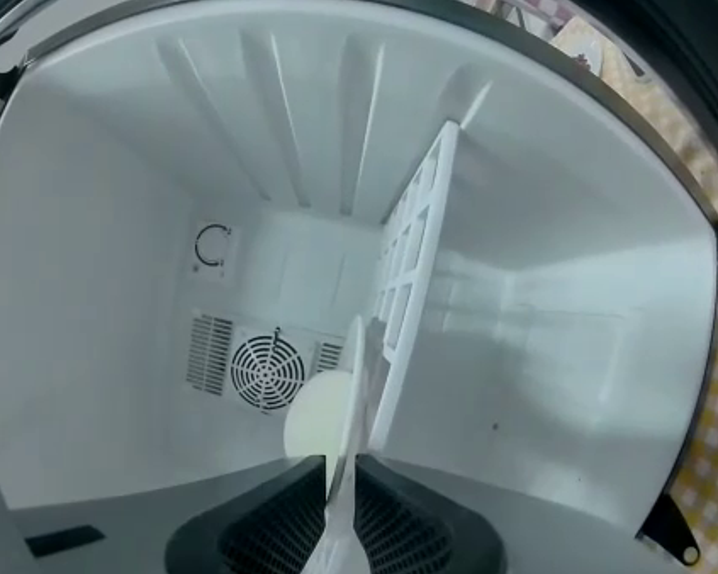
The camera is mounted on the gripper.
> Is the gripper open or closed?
Closed on a white object
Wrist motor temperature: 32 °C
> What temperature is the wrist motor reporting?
32 °C
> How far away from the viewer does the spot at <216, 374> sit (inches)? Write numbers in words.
ten inches
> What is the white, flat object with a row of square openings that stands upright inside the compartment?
A slotted divider
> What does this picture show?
A gripper holds a white object inside an empty, pale cooler-like compartment with a slotted divider and a round fan grille.
